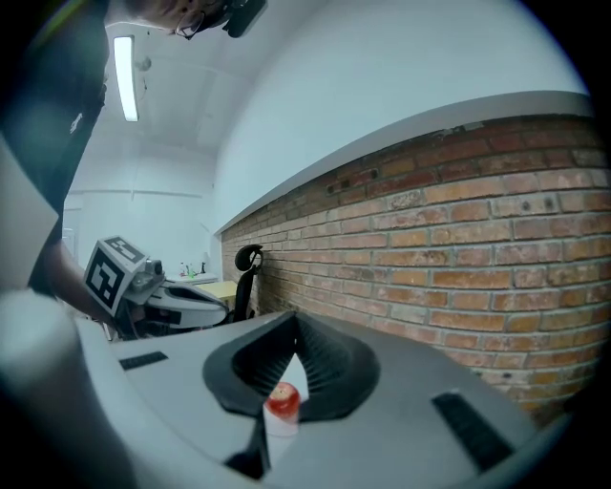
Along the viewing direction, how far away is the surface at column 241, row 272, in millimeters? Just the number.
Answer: 1413
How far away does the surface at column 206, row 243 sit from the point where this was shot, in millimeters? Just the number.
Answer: 2094
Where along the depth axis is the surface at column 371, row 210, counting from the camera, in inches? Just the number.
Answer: 17.7
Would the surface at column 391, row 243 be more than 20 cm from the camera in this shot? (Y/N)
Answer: Y
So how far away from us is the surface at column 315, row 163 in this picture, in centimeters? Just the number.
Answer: 46.6
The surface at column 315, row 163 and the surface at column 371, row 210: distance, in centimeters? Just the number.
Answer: 25.1
